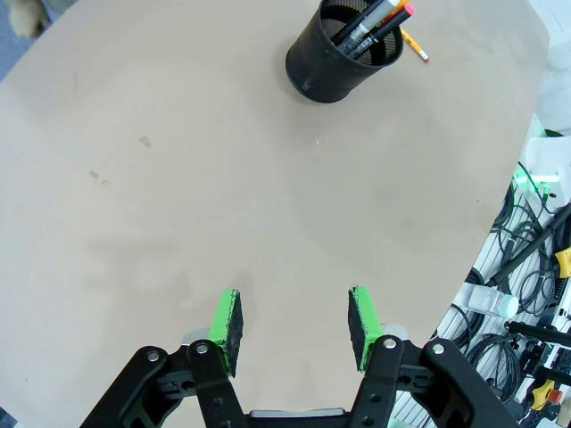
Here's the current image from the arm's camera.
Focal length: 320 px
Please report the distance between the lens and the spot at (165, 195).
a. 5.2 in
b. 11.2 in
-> b. 11.2 in
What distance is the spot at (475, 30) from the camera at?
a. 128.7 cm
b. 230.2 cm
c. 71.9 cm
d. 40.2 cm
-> d. 40.2 cm
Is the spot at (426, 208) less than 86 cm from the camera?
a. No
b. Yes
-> b. Yes
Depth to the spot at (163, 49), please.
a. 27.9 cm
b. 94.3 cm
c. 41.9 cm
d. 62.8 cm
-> a. 27.9 cm
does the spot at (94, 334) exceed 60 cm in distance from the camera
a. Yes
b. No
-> b. No
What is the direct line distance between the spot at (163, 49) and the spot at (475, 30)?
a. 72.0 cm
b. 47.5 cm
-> b. 47.5 cm
